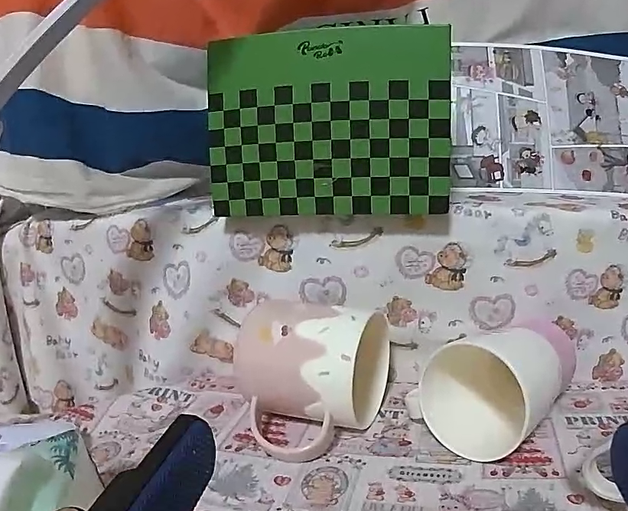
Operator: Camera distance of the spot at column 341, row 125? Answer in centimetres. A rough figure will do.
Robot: Depth: 31cm.
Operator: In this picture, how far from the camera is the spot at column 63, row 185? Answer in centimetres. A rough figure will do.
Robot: I'd estimate 39cm.
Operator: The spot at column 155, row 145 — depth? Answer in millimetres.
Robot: Somewhere near 413mm.
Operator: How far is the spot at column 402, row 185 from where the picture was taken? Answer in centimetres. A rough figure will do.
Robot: About 31cm from the camera.
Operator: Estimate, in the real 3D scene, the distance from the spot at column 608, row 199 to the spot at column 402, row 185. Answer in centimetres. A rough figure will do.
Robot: About 20cm, straight-line.
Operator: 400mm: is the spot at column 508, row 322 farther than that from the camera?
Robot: no
